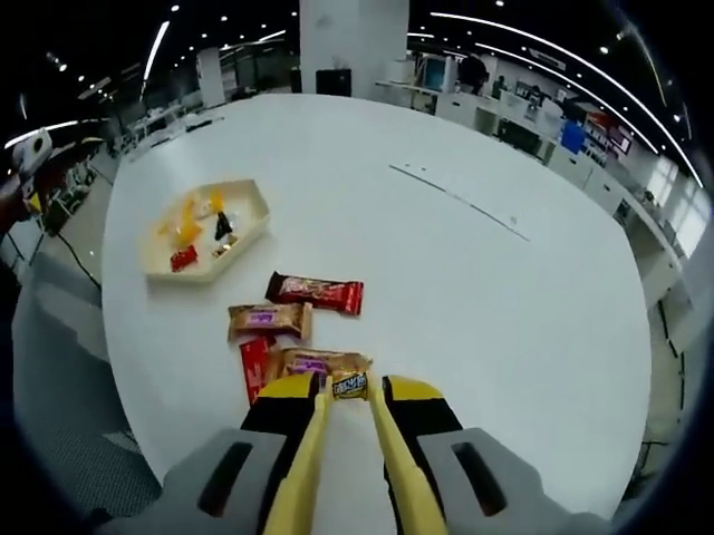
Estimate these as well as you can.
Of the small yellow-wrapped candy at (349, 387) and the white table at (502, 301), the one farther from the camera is the white table.
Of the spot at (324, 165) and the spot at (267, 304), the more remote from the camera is the spot at (324, 165).
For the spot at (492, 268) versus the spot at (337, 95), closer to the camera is the spot at (492, 268).
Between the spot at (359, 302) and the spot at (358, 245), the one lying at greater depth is the spot at (358, 245).
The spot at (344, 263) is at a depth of 10.6 in.
